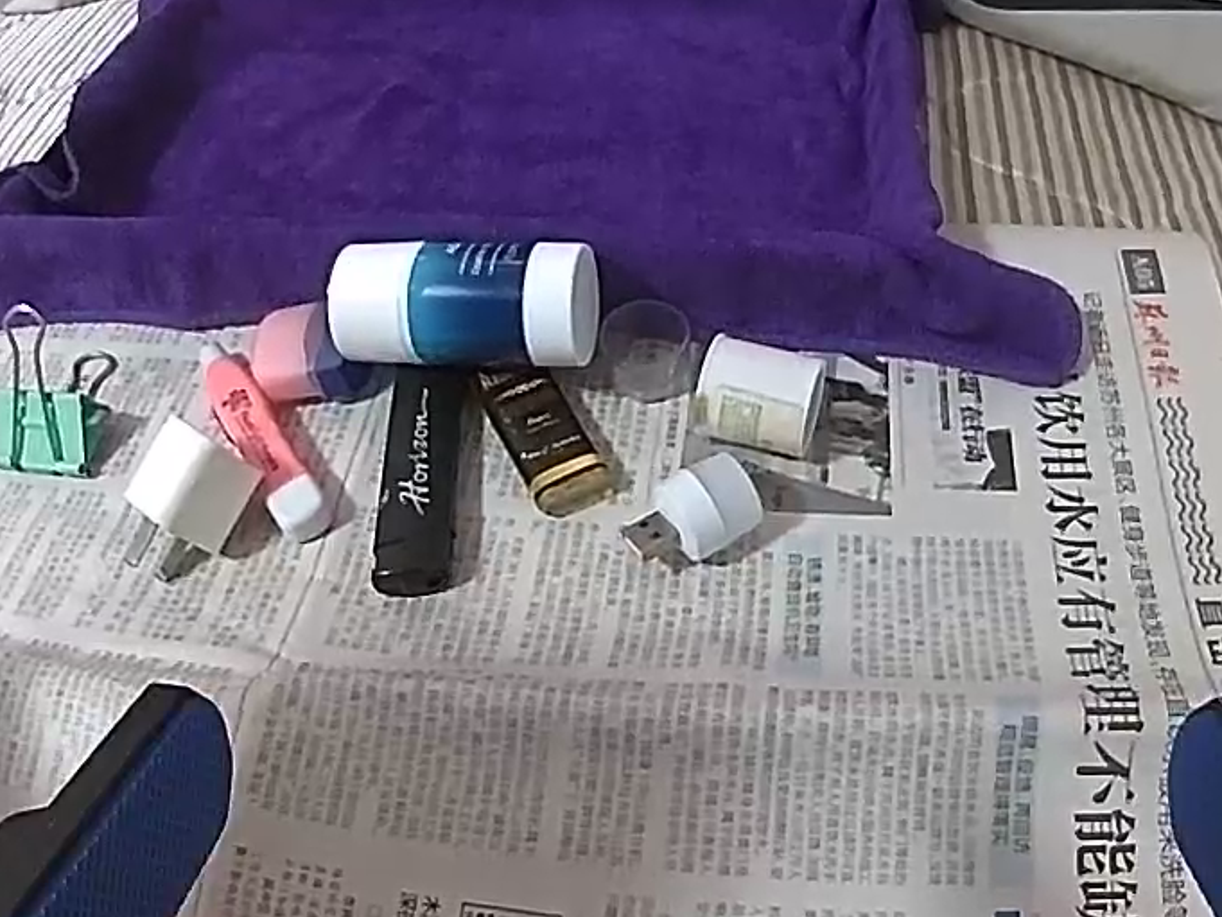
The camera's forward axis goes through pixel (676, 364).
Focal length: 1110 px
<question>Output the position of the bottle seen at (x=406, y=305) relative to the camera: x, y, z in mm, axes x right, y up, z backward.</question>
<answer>[-85, 22, -307]</answer>
